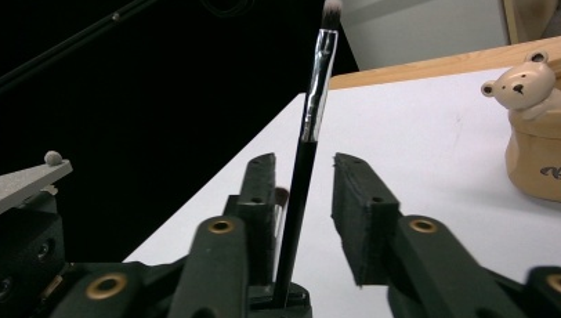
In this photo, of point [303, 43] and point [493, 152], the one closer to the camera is point [493, 152].
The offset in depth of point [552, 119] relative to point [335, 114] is -31.3 centimetres.
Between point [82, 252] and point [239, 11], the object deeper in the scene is point [239, 11].
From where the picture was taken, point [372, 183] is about 8.7 centimetres away.
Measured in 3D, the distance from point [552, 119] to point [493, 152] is 10.3 centimetres.
